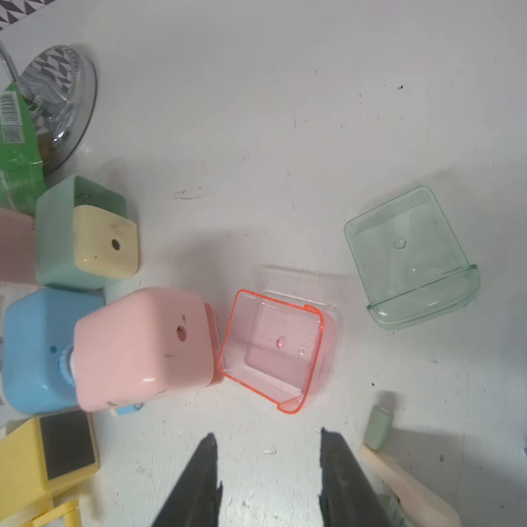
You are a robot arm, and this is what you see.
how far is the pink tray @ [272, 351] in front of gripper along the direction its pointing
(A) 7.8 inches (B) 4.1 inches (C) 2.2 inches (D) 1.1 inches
(B) 4.1 inches
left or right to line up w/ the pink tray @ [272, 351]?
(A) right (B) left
(A) right
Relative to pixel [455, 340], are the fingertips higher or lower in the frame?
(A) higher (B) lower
(B) lower
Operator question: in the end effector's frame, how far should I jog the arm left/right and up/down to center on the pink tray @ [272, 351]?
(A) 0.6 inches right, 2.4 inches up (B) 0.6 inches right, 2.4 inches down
(B) 0.6 inches right, 2.4 inches down
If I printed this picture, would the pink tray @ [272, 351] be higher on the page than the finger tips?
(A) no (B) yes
(B) yes
